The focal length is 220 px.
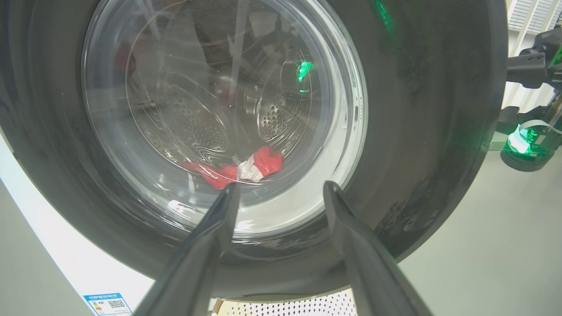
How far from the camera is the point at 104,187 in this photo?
0.920 ft

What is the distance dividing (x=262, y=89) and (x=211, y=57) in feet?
0.28

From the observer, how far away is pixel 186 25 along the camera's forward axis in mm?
258

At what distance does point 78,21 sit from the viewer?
20.3cm

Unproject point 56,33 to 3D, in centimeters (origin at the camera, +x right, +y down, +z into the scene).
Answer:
(-22.3, -13.7, 19.4)

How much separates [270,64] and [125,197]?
0.925 ft

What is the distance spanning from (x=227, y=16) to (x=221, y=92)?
10.2cm

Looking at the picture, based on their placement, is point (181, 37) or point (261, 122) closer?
point (181, 37)

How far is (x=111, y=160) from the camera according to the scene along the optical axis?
290mm

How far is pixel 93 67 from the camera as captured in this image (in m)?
0.24

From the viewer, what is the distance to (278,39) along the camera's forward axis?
278mm

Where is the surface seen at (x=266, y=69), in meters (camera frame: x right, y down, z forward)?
(-0.022, -0.148, 0.311)

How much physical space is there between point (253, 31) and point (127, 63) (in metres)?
0.17

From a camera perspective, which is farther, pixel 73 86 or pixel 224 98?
pixel 224 98

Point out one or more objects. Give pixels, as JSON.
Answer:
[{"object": "clothes", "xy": [237, 168]}]

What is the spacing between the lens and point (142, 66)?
0.897 feet

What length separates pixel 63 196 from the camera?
0.835ft
